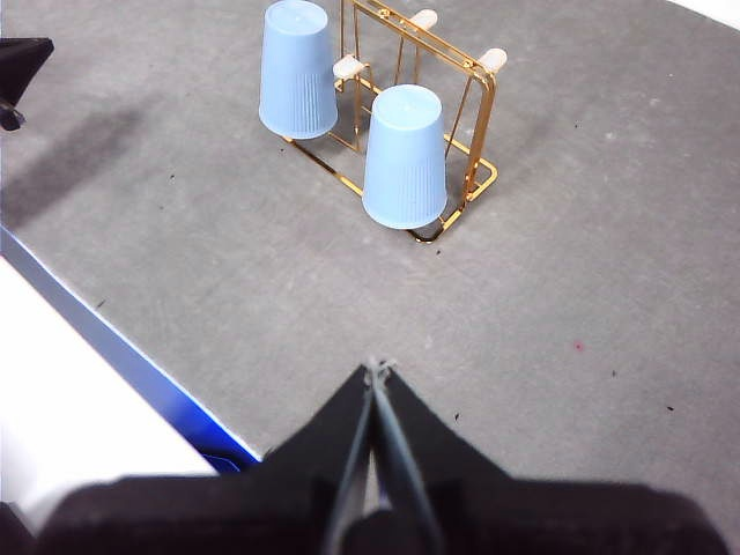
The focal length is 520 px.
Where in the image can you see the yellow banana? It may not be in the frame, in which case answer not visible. not visible
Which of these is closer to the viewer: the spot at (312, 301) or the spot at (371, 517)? spot at (371, 517)
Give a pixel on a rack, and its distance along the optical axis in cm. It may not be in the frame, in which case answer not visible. (480, 115), 43.3 cm
